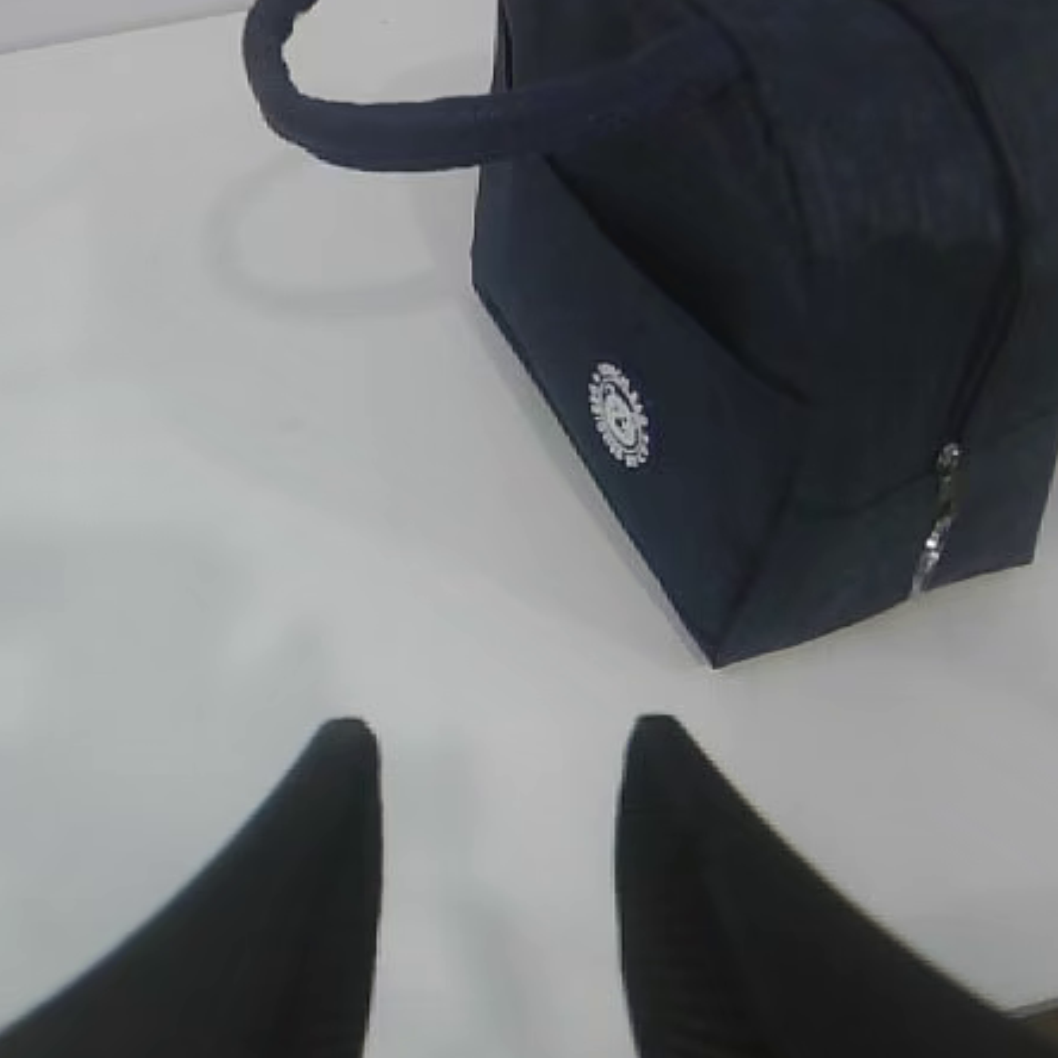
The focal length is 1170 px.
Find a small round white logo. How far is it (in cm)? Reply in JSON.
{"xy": [620, 413], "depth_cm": 38.0}
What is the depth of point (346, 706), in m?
0.39
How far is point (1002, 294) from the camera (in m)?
0.29
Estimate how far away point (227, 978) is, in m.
0.07
